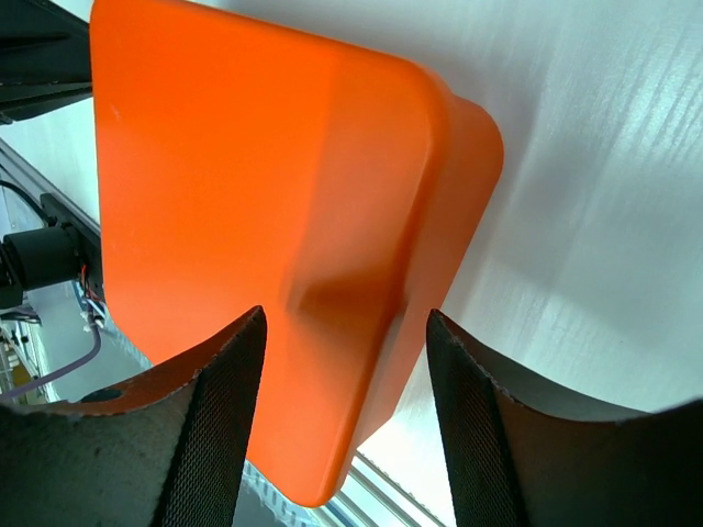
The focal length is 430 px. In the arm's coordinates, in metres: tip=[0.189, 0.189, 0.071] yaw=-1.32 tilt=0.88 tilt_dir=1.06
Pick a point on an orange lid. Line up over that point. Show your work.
Orange lid: at (293, 172)
Where the gripper would land: (345, 314)
Offset right in the image ~ -0.016 m
Offset up in the image ~ 0.047 m
Image right, in the arm's axes = (cos(yaw), sin(yaw)) = (cos(-1.32), sin(-1.32)) = (0.248, -0.969)
Image up, in the arm's axes = (-sin(yaw), cos(yaw)) = (0.969, 0.248)
Move = offset right * image right + offset up * image up = -0.016 * (0.248, -0.969) + 0.047 * (0.969, 0.248) = (0.042, 0.027) m
Goal = tip + move = (0.189, 0.189) + (0.042, 0.027) = (0.231, 0.216) m
Length of the move = sqrt(0.042**2 + 0.027**2) = 0.050 m
Lined up before the move (within 0.02 m)? 0.050 >= 0.02, so no
